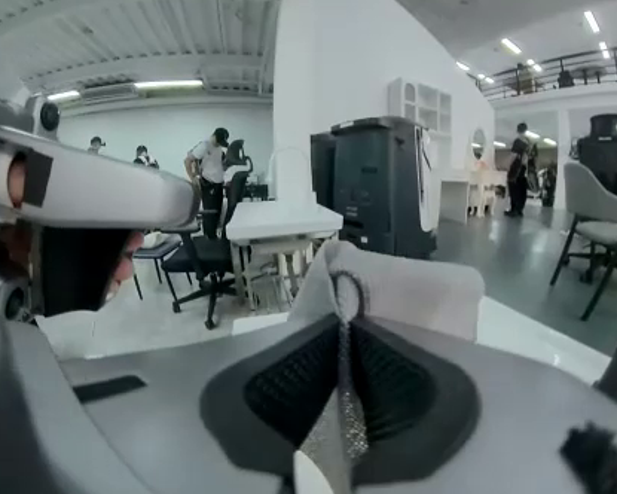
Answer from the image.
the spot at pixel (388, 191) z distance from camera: 122 cm
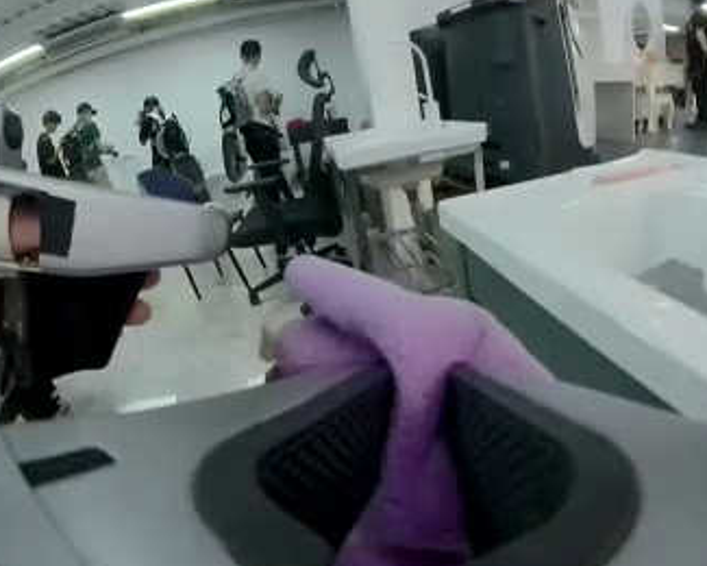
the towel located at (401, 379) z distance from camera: 11 cm
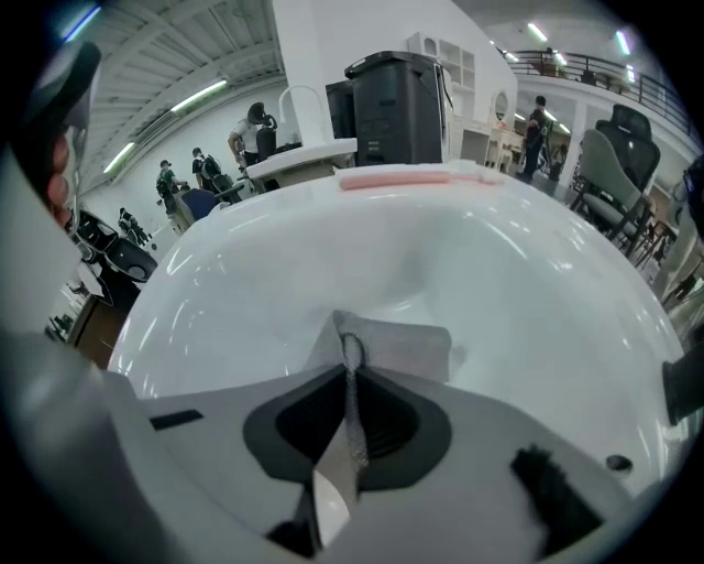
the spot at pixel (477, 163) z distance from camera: 176 cm
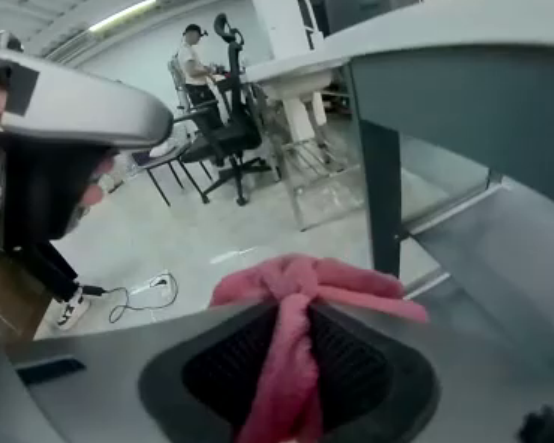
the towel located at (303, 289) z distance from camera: 11 cm
